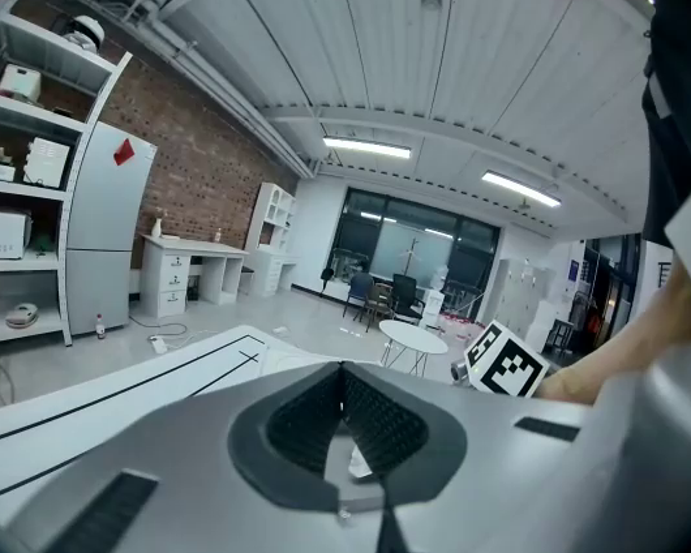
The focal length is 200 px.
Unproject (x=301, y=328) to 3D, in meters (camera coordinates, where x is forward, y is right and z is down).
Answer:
(2.502, -0.569, 0.681)

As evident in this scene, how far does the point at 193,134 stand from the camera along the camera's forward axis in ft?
5.237

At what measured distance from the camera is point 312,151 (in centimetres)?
346.5

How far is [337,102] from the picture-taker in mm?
1940

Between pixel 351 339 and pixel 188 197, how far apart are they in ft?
9.147

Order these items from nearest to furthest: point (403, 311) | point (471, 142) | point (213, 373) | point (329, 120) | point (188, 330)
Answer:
point (213, 373)
point (188, 330)
point (471, 142)
point (329, 120)
point (403, 311)

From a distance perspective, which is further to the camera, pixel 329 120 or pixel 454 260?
pixel 454 260

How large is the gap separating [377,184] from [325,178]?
3.836 ft

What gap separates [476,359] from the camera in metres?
0.192

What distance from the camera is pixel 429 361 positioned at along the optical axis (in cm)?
237.6

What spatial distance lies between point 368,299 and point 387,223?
185.6cm

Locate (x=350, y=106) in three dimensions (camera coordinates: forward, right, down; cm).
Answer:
(197.3, 7.8, -212.4)

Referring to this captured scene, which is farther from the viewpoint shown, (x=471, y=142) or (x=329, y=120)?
(x=329, y=120)

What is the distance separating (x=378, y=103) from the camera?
5.956 ft

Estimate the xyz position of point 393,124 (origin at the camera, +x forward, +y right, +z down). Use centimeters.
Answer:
(190.7, 57.3, -176.4)

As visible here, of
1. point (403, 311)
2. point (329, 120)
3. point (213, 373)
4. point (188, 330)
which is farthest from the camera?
point (403, 311)

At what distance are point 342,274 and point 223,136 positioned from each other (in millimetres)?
3392

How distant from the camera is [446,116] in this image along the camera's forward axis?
1702 mm

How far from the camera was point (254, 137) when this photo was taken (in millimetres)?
2498

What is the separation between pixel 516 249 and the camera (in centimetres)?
339.0

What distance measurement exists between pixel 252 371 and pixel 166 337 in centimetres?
168.3

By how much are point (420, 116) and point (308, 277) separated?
11.371 ft

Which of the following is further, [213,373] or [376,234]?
[376,234]
